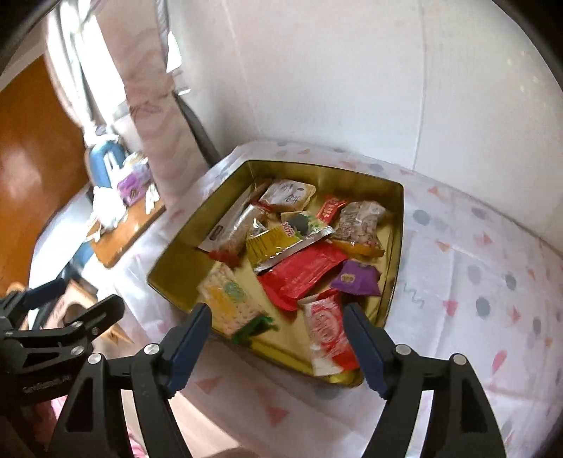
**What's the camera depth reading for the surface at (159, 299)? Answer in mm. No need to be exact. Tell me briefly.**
The surface at (159, 299) sits about 289 millimetres away.

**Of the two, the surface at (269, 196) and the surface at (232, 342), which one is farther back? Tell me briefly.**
Probably the surface at (269, 196).

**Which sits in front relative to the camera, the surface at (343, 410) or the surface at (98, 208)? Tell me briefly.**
It looks like the surface at (343, 410) is nearer.

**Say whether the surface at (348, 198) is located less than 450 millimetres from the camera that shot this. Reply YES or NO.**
YES

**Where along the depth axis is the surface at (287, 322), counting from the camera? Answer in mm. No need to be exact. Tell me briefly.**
It's roughly 237 millimetres from the lens.

